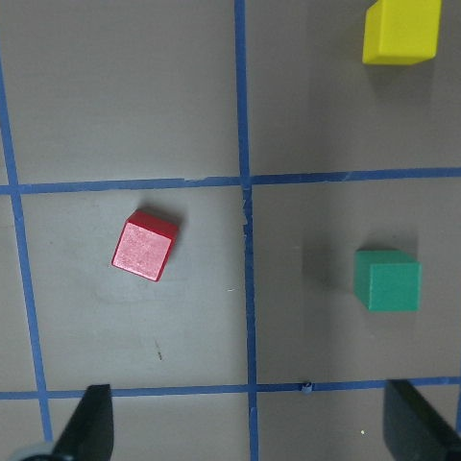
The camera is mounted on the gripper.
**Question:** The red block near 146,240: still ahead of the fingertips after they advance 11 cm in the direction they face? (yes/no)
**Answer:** Yes

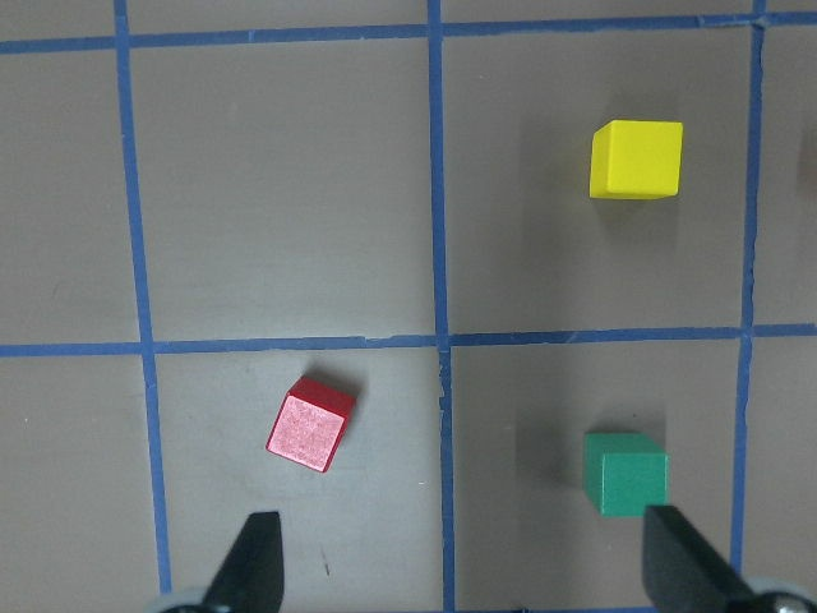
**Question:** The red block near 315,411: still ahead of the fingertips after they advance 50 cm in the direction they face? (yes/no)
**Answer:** No

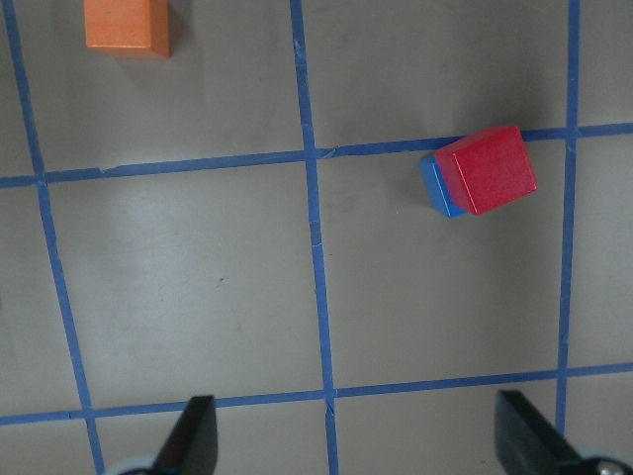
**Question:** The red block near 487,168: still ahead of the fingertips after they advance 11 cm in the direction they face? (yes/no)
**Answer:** Yes

